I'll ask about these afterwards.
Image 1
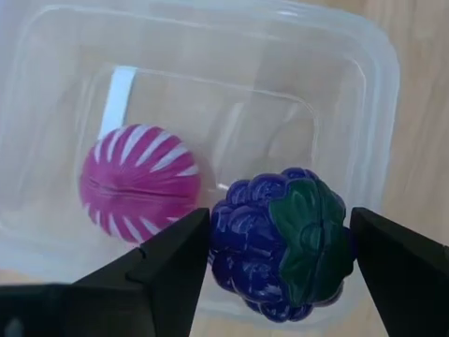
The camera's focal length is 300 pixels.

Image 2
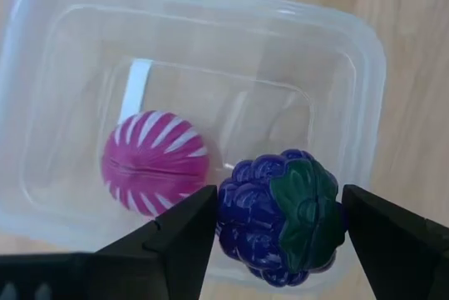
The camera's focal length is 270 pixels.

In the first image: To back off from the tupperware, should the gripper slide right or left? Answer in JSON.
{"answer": "left"}

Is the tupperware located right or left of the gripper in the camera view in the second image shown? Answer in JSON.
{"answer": "right"}

